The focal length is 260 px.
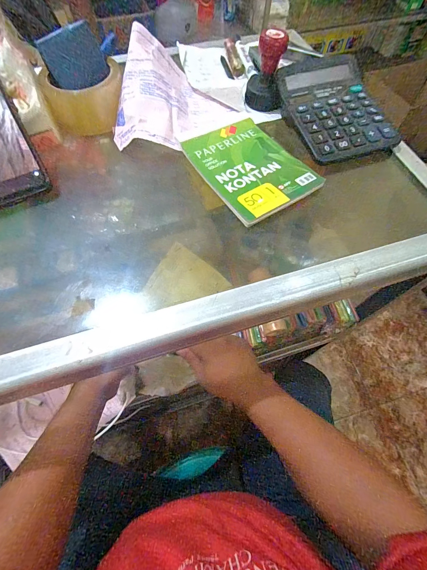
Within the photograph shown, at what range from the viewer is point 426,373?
1.005 meters

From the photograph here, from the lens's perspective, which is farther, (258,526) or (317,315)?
(317,315)

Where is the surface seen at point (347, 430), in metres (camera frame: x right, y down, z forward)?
(0.475, 0.516, 0.936)

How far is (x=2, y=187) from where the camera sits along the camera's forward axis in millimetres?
279

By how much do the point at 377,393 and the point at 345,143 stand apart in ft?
3.230

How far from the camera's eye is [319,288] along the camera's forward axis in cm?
24.5

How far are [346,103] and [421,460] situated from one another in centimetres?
111.6

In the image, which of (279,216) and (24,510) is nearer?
(24,510)

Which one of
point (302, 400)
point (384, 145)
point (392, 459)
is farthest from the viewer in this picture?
point (392, 459)

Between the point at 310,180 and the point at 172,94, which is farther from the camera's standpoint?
the point at 172,94

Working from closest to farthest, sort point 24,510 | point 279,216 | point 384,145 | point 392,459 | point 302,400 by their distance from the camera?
1. point 24,510
2. point 384,145
3. point 279,216
4. point 302,400
5. point 392,459

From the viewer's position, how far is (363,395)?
38.55 inches

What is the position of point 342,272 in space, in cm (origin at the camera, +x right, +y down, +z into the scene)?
(12.3, -1.2, 25.2)

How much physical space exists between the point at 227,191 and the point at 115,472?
481 mm

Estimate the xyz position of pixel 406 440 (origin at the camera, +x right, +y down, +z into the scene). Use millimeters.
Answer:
(663, 535, 911)

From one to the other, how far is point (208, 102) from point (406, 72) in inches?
61.49

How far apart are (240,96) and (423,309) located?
1150 millimetres

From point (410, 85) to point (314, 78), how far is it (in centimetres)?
148.6

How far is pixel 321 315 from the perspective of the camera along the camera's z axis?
48.2 cm

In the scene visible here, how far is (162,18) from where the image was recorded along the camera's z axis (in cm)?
95.6

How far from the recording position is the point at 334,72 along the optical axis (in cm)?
34.7

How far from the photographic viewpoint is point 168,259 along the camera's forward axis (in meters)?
0.515

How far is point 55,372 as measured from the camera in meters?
0.213
